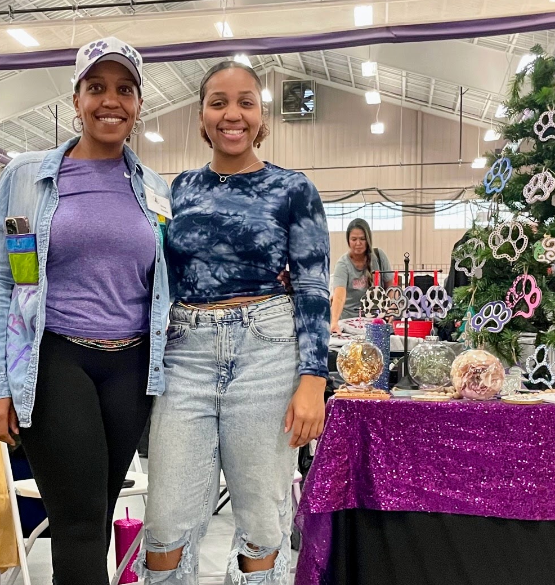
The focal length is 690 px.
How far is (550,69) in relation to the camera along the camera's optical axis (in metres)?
2.06

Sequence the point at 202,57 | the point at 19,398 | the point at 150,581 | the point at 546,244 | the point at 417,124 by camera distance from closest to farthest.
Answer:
1. the point at 19,398
2. the point at 150,581
3. the point at 546,244
4. the point at 202,57
5. the point at 417,124

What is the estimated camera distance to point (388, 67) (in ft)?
37.0

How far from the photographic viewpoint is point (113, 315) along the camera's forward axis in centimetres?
136

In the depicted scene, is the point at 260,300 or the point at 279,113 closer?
the point at 260,300

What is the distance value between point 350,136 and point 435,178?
1.90m

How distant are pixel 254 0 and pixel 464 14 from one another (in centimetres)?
681

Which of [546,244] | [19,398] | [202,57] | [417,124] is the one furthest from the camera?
[417,124]

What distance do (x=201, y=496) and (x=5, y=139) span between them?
45.3ft

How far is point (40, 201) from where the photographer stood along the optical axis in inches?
53.5

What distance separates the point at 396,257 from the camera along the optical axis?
13813 millimetres

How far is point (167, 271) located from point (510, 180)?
1.10 metres

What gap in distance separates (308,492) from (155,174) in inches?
34.5

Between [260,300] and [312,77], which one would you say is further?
[312,77]

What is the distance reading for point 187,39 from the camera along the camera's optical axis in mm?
5078

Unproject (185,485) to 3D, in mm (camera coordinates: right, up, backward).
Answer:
(-196, -411, -1455)

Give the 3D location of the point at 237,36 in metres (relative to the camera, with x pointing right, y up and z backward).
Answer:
(-0.29, 1.85, -5.08)

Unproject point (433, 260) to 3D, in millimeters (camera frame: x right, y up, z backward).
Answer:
(3041, 618, -13599)

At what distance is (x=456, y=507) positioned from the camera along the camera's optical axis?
5.59 ft

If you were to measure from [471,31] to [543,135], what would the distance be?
120 inches

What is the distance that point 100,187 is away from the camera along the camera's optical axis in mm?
1413

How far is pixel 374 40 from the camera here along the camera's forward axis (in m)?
4.96

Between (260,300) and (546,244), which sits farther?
(546,244)
